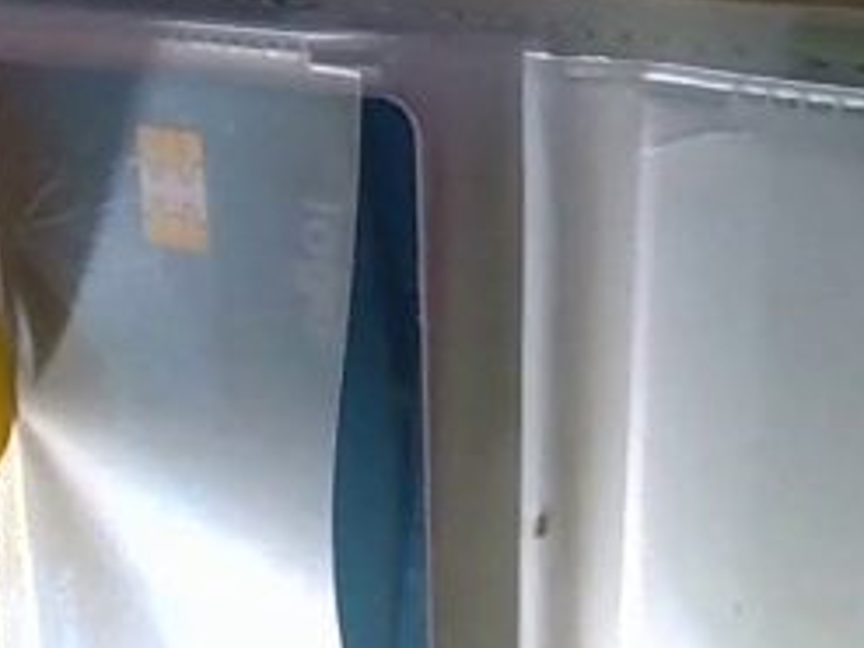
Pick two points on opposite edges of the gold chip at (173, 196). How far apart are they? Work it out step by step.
Physical size ≈ 1.1 cm
Edge pixels: (173, 127), (173, 250)
Size in the image = 250 − 127 = 123 px
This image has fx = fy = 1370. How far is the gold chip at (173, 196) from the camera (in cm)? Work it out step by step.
Distance = focal length × physical size ÷ size in the image = 1370 × 1.1 ÷ 123 = 12.3 cm
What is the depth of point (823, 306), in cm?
8.5
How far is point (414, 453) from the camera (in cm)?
10.9
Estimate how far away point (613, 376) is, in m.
0.094
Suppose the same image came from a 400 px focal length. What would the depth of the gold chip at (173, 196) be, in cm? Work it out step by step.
Distance = focal length × physical size ÷ size in the image = 400 × 1.1 ÷ 123 = 3.6 cm
